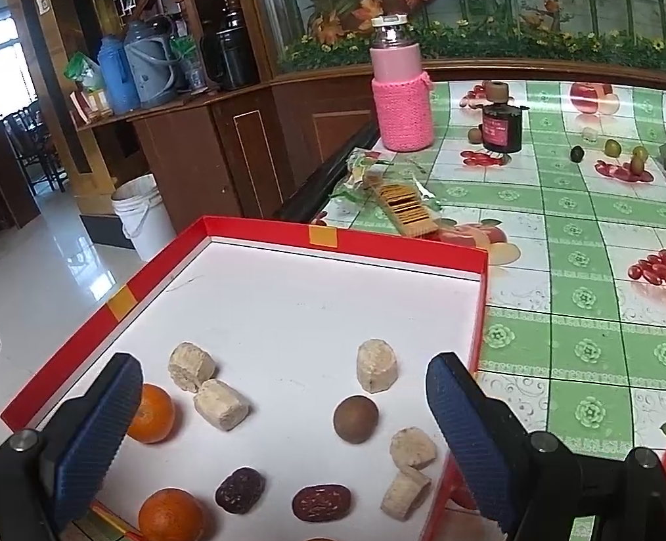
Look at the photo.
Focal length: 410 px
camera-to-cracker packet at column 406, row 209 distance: 15 inches
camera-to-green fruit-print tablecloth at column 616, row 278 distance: 11 inches
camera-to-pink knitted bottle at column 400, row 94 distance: 19 inches
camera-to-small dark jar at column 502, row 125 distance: 19 inches
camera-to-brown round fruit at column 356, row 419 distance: 8 inches
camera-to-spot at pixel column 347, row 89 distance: 51 inches
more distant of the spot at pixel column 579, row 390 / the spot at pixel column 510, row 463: the spot at pixel column 579, row 390
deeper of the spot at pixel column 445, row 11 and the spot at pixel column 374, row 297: the spot at pixel column 445, row 11
